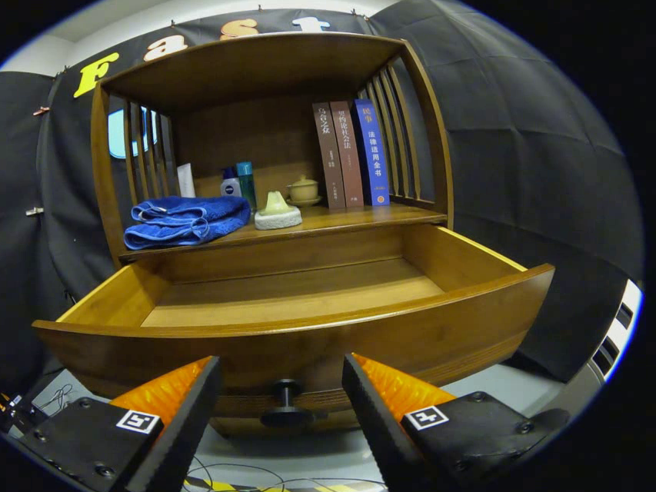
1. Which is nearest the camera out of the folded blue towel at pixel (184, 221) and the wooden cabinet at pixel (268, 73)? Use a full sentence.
Of the folded blue towel at pixel (184, 221) and the wooden cabinet at pixel (268, 73), the camera is closer to the folded blue towel.
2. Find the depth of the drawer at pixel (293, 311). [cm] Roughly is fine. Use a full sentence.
The distance between the lens and the drawer at pixel (293, 311) is 34 cm.
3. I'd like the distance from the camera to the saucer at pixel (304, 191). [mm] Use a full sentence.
Measured from the camera, the saucer at pixel (304, 191) is 562 mm away.
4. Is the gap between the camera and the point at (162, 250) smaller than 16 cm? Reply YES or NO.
NO
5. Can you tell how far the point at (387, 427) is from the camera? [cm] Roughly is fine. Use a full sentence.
The range from the camera to the point at (387, 427) is 6 cm.
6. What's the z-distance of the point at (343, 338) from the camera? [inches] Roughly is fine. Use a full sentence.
The z-distance from the camera to the point at (343, 338) is 6 in.
